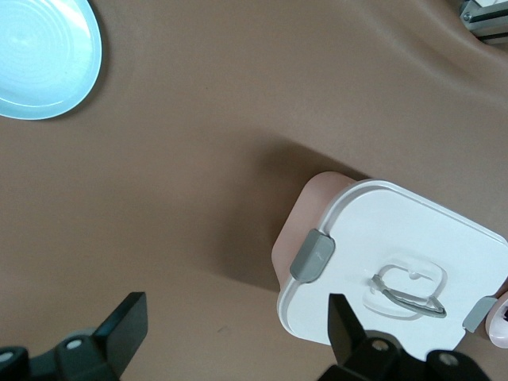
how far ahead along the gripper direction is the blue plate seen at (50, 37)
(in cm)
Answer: Roughly 21.9 centimeters
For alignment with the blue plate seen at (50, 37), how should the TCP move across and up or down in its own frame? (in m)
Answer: Left by 0.235 meters and up by 0.230 meters
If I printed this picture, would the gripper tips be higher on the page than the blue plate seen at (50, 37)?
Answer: No
